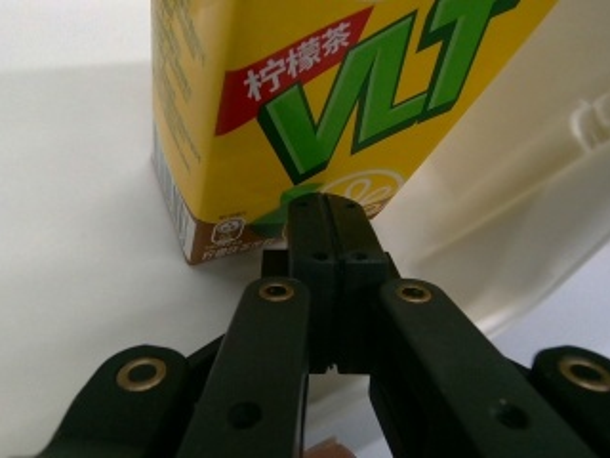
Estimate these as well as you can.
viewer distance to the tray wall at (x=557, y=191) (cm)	9.3
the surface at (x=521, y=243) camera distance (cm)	10.1
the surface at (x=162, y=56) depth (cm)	7.2
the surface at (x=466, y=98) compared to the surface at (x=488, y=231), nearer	surface at (x=466, y=98)
